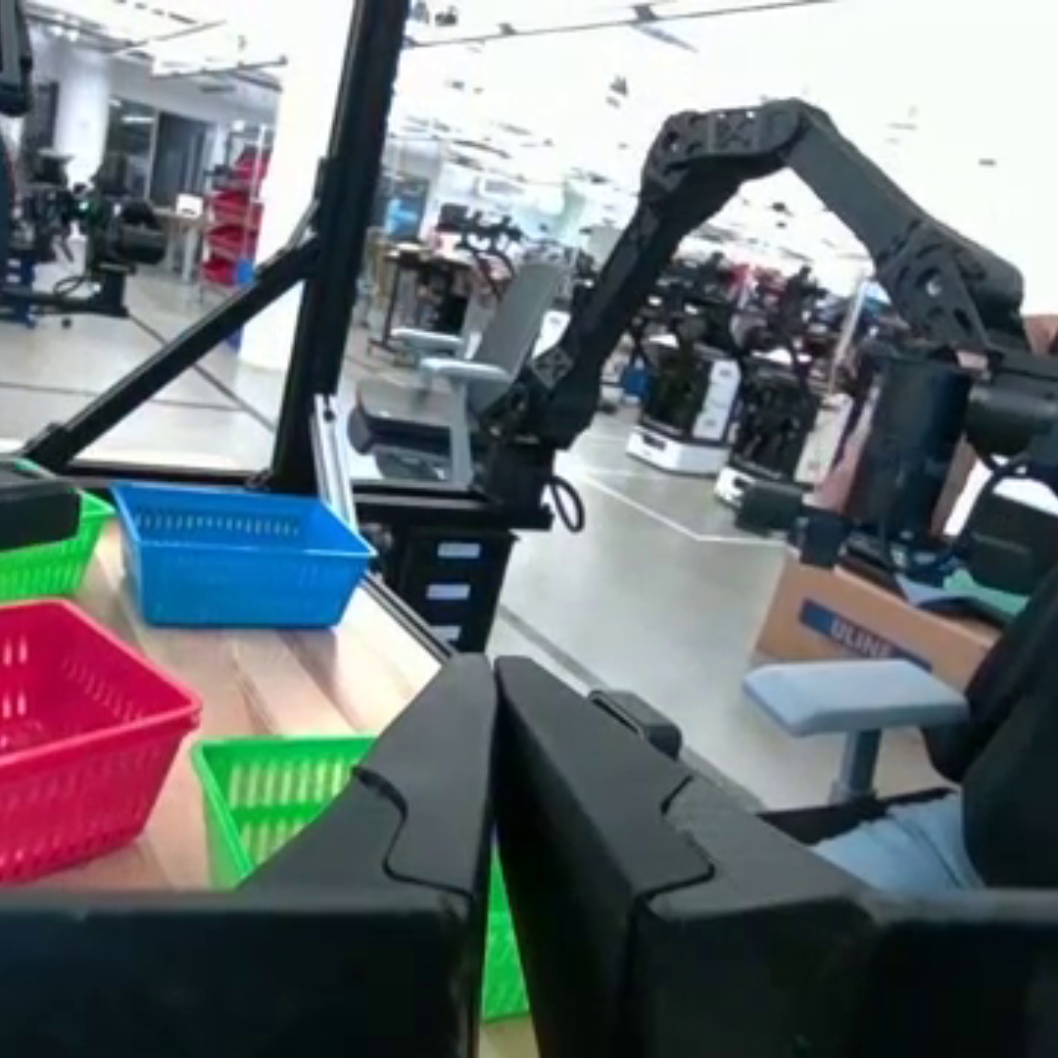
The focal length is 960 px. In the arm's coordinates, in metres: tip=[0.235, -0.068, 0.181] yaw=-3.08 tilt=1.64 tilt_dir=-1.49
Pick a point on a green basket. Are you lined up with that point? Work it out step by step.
Green basket: pixel (274, 780)
Going straight down, the gripper lands: below the image
Error right in the image ≈ -0.037 m
Error up in the image ≈ 0.240 m
Image right, in the arm's axes = (cos(yaw), sin(yaw)) = (cos(-3.08), sin(-3.08)) = (-0.998, -0.062)
Image up, in the arm's axes = (-sin(yaw), cos(yaw)) = (0.062, -0.998)
Move = error right × image right + error up × image up = -0.037 × (-0.998, -0.062) + 0.240 × (0.062, -0.998) = (0.052, -0.237) m
Target = tip + move = (0.235, -0.068) + (0.052, -0.237) = (0.287, -0.305) m
Distance to move = √(0.052² + (-0.237)²) = 0.243 m
Lined up (within 0.02 m)? 0.243 ≥ 0.02, so no
